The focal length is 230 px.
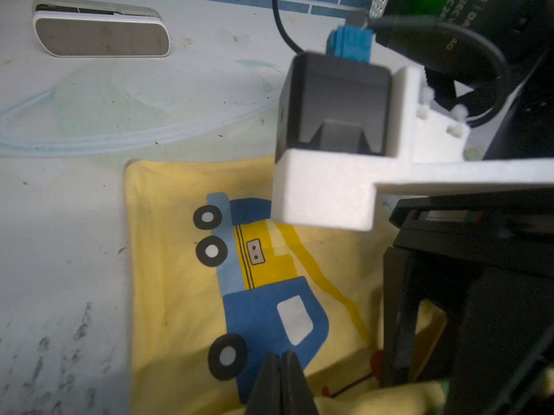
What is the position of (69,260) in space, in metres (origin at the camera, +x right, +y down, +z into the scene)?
(-0.109, 0.026, 0.122)

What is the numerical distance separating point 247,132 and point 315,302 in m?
0.15

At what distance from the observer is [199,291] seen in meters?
0.12

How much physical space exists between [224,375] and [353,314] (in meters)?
0.07

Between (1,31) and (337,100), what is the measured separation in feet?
1.09

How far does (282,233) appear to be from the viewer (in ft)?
0.50

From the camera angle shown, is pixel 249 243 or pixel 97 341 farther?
pixel 249 243

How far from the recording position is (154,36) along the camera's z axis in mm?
239

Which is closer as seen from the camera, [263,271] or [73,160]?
[263,271]

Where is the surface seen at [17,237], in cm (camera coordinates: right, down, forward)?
(-13.8, 1.5, 12.4)

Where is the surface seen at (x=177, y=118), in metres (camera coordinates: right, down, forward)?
(-0.085, -0.070, 0.203)

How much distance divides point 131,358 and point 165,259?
0.04 m

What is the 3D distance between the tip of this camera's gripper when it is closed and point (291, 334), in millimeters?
29

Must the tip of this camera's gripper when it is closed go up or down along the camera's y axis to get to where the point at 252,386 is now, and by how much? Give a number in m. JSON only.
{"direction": "down", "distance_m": 0.022}

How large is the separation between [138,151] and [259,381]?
0.546ft

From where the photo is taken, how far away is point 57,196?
14.2 centimetres

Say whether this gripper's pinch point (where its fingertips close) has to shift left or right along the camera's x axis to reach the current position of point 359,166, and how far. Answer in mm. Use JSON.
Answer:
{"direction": "right", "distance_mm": 21}

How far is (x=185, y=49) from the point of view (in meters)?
0.27

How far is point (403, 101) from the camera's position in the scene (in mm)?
67

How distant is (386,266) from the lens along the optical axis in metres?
0.13

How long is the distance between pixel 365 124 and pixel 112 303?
0.443 ft

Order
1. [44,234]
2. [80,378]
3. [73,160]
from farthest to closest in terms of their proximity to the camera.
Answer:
[73,160]
[44,234]
[80,378]

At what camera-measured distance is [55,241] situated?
0.416ft

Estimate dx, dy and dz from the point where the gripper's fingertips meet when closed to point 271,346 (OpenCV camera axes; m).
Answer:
(-0.004, 0.010, 0.023)

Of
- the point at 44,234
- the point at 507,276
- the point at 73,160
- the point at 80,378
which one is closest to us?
the point at 507,276

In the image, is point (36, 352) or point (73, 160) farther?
point (73, 160)

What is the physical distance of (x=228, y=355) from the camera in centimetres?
10.9
